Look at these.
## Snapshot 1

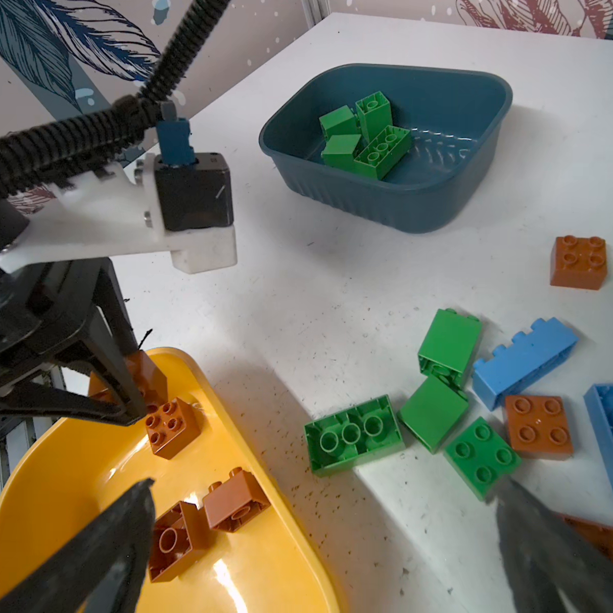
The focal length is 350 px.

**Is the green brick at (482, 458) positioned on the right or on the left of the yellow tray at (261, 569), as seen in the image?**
right

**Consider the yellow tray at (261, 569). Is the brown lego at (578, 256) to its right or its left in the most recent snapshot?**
right

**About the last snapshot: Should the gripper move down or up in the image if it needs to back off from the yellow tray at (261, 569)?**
up

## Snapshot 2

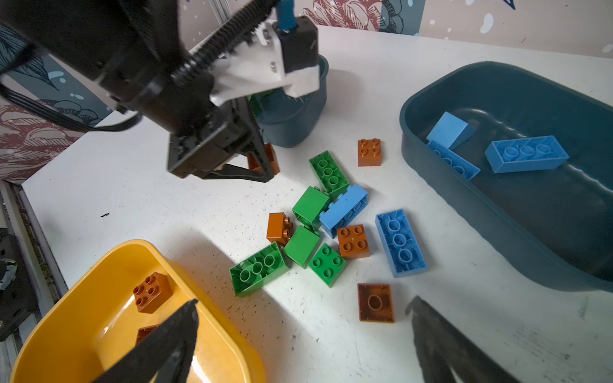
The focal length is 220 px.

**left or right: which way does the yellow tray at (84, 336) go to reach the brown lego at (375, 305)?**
right

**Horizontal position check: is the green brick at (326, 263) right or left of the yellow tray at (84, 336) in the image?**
right

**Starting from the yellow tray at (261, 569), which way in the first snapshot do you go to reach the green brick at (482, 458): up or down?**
up

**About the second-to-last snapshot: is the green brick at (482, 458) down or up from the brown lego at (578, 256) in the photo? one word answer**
down

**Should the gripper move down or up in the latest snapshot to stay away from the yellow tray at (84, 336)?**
up

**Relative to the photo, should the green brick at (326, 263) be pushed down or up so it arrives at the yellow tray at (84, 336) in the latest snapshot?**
down

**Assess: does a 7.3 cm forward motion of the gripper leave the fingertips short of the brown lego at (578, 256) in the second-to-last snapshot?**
yes

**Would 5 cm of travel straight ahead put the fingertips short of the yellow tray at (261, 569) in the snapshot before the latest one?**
yes

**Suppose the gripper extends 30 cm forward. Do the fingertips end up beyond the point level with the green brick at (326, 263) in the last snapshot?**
yes

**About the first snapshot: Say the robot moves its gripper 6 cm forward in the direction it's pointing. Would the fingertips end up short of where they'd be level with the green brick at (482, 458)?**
yes

